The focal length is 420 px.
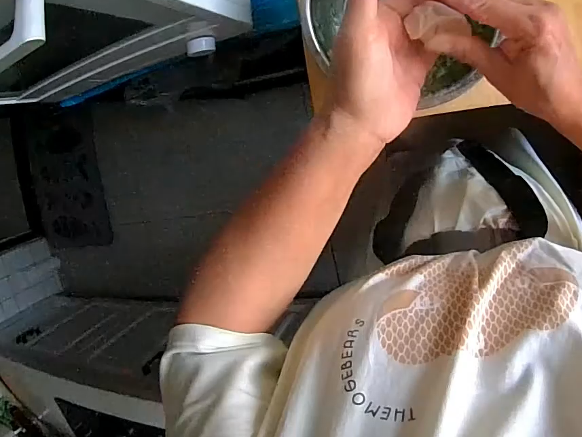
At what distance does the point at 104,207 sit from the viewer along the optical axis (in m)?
1.972

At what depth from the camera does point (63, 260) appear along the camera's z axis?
2.185 metres

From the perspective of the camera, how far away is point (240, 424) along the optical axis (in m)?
0.245

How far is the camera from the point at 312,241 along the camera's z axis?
0.990 ft

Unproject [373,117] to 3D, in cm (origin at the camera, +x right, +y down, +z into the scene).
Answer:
(5.0, -6.2, 25.0)

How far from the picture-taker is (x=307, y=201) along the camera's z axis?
0.273 metres

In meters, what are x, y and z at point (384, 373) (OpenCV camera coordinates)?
(0.051, 0.093, 0.233)

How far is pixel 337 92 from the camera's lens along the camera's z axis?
0.238 metres

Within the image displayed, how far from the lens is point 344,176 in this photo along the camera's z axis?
0.891ft

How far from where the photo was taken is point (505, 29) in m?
0.211

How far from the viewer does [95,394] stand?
1.180m
